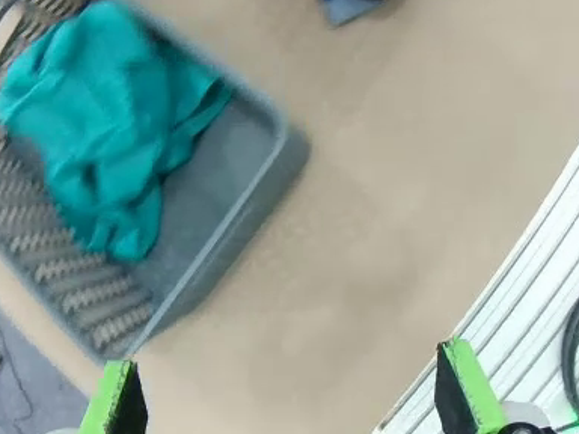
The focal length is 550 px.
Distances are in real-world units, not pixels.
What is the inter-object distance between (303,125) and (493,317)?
11.60 inches

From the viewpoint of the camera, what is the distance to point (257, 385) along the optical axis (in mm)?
475

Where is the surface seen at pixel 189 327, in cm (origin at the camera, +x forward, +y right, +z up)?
(48.9, -9.2, -10.2)

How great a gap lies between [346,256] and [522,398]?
0.288 metres

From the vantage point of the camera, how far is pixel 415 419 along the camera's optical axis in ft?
1.896

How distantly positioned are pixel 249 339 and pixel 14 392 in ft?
4.990

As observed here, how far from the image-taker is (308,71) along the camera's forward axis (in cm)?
45.1

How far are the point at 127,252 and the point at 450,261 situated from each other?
0.279 meters

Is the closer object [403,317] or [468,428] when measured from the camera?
[468,428]

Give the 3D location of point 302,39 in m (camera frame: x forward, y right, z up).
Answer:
(0.452, 0.012, 0.152)

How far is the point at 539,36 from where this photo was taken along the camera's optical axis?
0.401 meters

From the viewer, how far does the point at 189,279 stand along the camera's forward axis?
0.357m

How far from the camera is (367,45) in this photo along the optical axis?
0.438m

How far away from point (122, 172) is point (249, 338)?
181 mm

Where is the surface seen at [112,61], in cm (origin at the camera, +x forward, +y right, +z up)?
(39.1, -13.6, 11.9)

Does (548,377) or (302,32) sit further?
(548,377)

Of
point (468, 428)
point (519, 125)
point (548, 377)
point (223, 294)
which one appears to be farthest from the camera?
point (548, 377)

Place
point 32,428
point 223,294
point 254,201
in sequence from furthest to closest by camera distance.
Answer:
1. point 32,428
2. point 223,294
3. point 254,201

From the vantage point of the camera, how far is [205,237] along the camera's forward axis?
18.69 inches

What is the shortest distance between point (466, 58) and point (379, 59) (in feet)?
0.240

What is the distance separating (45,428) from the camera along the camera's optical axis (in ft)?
5.194

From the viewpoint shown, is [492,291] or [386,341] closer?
[386,341]

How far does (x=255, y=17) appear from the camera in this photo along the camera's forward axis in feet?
1.512
